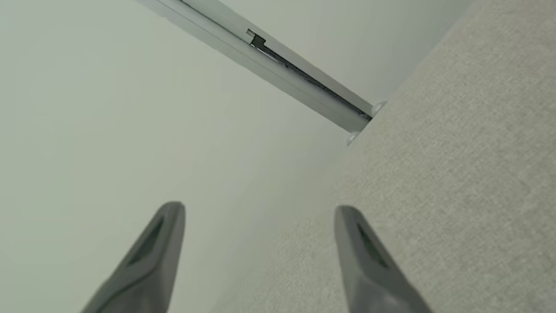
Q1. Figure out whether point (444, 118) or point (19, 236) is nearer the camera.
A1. point (444, 118)

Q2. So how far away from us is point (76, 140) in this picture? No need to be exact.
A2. 0.74m

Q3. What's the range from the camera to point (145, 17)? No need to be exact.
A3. 0.64m

